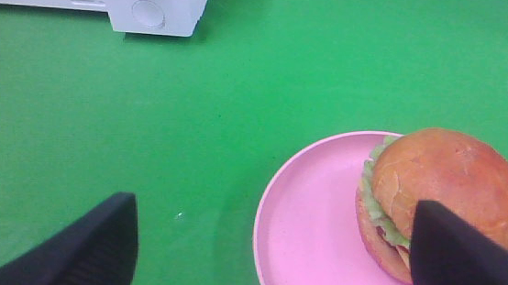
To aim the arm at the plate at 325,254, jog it 0.041 m right and 0.170 m down.
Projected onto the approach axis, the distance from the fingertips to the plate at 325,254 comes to 0.204 m.
